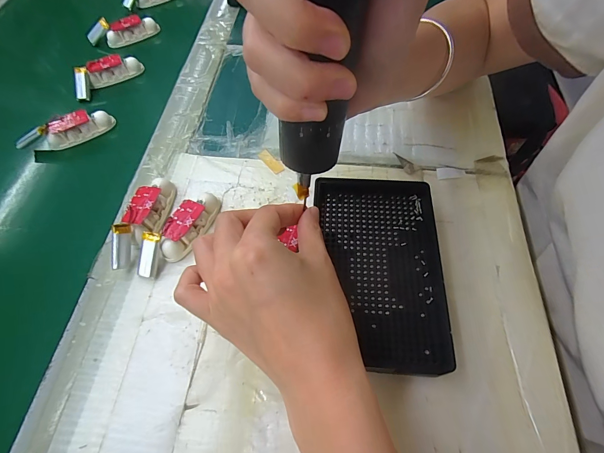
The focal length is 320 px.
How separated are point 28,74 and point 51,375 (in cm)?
63.4

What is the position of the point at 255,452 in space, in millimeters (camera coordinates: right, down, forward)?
(-28, 137, 192)

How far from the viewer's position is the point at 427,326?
0.688 ft

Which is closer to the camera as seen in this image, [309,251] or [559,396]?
[309,251]

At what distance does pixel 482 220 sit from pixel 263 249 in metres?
0.201

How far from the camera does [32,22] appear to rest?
58.1 cm

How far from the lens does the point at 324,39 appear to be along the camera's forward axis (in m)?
0.115

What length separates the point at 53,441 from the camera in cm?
19.4

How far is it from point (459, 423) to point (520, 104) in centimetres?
66.3

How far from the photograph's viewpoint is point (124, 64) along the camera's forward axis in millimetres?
367

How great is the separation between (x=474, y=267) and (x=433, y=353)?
8.2cm

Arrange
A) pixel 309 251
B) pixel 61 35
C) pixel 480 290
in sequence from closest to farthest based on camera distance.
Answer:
pixel 309 251, pixel 480 290, pixel 61 35

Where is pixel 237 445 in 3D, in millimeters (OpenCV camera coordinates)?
(-39, 134, 193)

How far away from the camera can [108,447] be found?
0.636 feet

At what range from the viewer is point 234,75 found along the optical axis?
14.40 inches

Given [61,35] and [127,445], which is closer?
[127,445]

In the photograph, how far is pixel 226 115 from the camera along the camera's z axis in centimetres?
33.2

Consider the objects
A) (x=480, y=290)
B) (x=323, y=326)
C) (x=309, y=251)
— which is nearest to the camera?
(x=323, y=326)

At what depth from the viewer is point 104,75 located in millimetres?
363

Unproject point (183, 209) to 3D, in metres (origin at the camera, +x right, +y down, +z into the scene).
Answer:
(-0.094, -0.014, 0.253)

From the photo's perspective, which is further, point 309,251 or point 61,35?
point 61,35

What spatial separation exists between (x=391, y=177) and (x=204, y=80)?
23.5cm

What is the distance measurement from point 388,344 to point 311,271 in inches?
3.32
